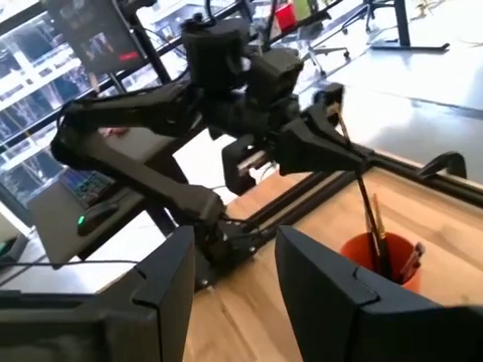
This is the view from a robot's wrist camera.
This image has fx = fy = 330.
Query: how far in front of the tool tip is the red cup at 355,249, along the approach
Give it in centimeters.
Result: 25.2cm
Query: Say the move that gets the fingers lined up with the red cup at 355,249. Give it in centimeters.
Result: right: 17.0cm, down: 16.6cm
